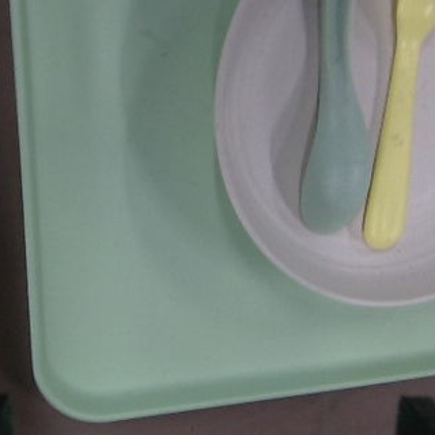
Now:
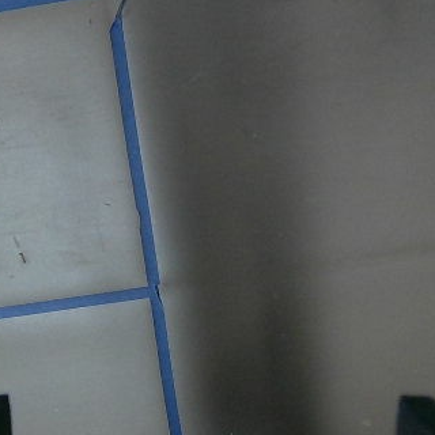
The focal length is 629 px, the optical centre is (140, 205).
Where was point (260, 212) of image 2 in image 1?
out of view
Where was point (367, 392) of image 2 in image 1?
out of view
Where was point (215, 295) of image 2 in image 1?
out of view
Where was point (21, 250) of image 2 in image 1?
out of view
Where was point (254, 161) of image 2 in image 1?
out of view
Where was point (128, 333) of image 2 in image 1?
out of view
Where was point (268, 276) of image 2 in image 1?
out of view
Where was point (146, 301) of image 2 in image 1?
out of view
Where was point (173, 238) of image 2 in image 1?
out of view
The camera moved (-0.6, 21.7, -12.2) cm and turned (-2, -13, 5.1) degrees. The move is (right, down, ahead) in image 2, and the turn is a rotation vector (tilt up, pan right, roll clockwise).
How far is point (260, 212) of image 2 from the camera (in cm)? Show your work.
Same point in image 1: out of view, so can't triangulate
Depth by eye ~ 49.3 cm
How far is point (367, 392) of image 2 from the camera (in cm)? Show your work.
Same point in image 1: out of view, so can't triangulate
Depth by eye ~ 53.1 cm
